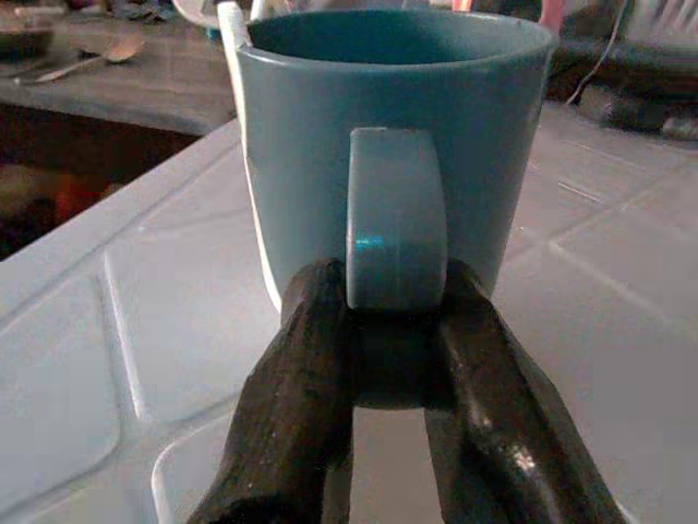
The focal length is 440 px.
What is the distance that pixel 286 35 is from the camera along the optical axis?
0.467 ft

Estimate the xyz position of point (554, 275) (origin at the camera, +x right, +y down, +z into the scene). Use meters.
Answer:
(0.122, 0.011, 0.261)

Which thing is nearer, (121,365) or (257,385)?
(257,385)

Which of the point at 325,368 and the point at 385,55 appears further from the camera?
the point at 385,55

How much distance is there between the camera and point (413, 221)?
2.67 inches

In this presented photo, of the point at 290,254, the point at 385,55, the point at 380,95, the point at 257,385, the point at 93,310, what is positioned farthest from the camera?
the point at 93,310

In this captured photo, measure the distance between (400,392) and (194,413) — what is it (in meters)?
0.118

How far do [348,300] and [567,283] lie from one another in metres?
0.223

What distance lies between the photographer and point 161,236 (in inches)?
10.40

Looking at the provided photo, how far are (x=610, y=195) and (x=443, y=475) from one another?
0.373 m

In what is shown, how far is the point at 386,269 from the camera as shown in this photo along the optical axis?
67mm

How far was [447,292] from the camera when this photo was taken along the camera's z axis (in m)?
0.075

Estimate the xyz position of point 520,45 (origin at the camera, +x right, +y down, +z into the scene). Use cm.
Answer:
(4.9, -6.0, 12.5)

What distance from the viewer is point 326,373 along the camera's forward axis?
2.44 inches

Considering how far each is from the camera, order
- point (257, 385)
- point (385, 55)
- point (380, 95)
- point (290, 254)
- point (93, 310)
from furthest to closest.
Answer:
point (93, 310) → point (385, 55) → point (290, 254) → point (380, 95) → point (257, 385)

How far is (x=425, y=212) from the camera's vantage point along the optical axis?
0.069m

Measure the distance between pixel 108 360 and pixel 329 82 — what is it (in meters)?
0.162

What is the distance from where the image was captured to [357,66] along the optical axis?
84 millimetres

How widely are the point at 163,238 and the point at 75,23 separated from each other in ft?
2.803

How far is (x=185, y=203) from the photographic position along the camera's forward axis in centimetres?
30.7

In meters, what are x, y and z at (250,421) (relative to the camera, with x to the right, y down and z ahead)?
(-0.013, 0.022, 0.058)

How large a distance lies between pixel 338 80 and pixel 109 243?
221 mm

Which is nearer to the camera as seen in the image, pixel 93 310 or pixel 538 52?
pixel 538 52
